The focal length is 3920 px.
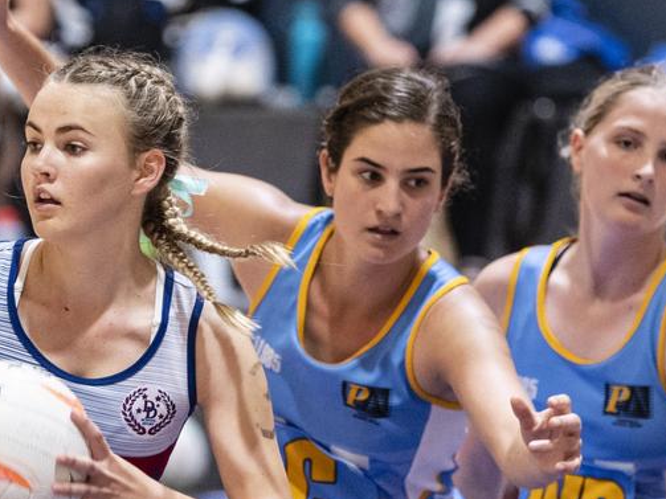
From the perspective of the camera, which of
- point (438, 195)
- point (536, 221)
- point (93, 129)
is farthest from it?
point (536, 221)

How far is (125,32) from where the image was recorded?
44.7 ft

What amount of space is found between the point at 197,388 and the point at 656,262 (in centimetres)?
154

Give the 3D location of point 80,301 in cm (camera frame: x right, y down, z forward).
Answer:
(-31, 6, 486)

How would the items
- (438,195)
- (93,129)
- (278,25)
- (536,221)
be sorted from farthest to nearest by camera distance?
(278,25)
(536,221)
(438,195)
(93,129)

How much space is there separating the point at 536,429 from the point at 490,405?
1.78 feet

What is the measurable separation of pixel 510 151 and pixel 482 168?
200 mm

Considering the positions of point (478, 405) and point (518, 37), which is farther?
point (518, 37)

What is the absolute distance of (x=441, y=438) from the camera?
599 centimetres

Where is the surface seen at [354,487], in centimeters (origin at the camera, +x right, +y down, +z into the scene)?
(3, 36, 591)

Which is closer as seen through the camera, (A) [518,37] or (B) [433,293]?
(B) [433,293]

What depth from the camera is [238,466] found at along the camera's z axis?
482cm

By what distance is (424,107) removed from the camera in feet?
18.9

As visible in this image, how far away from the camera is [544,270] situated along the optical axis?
21.3ft

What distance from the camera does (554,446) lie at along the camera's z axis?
16.0 ft

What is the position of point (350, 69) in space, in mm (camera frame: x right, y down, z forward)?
(70, -729, 15879)

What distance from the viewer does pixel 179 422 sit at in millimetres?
4923

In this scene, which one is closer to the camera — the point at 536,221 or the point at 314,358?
the point at 314,358

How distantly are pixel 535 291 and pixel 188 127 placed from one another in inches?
53.6

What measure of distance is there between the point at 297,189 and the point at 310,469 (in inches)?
309

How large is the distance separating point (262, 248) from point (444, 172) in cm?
49

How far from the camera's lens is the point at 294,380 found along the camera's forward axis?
5.90 metres

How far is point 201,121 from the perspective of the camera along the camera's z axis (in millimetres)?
13968
